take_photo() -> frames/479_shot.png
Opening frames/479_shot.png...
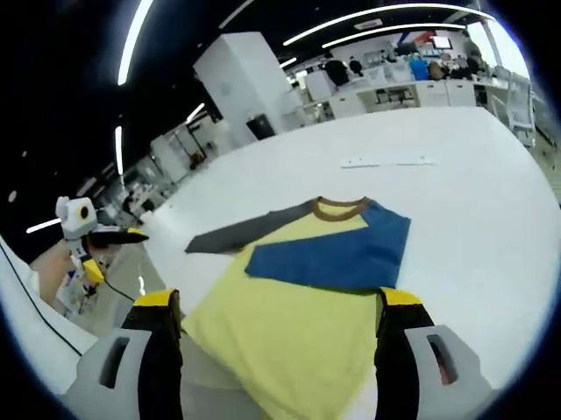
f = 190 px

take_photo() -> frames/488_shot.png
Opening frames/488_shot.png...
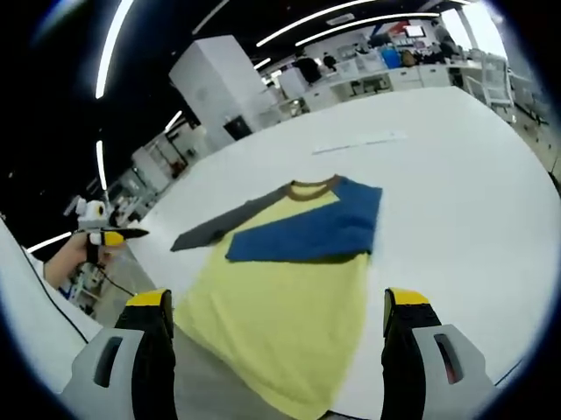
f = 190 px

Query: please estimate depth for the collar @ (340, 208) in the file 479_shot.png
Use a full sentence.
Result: The scene depth at the collar @ (340, 208) in the file 479_shot.png is 39.6 centimetres.
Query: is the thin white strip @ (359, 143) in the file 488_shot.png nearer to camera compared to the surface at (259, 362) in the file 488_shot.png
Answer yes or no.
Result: No.
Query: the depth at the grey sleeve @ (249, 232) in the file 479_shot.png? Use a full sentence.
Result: The distance between the camera and the grey sleeve @ (249, 232) in the file 479_shot.png comes out to 49.7 centimetres.
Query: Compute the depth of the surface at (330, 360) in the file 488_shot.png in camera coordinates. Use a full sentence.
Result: Judging by eye, the surface at (330, 360) in the file 488_shot.png is 15.4 centimetres from the camera.
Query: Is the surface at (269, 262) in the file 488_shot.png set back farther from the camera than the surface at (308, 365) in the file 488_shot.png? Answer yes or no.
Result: Yes.
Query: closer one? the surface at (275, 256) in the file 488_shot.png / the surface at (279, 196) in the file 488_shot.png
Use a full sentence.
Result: Looking at the surface at (275, 256) in the file 488_shot.png and the surface at (279, 196) in the file 488_shot.png, the camera sits closer to the surface at (275, 256) in the file 488_shot.png.
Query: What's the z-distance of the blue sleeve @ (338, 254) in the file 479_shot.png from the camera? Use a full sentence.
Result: Measured from the camera, the blue sleeve @ (338, 254) in the file 479_shot.png is 30.7 centimetres away.
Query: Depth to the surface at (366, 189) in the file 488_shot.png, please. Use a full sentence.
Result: Looking through the camera, the surface at (366, 189) in the file 488_shot.png is about 32.9 centimetres away.
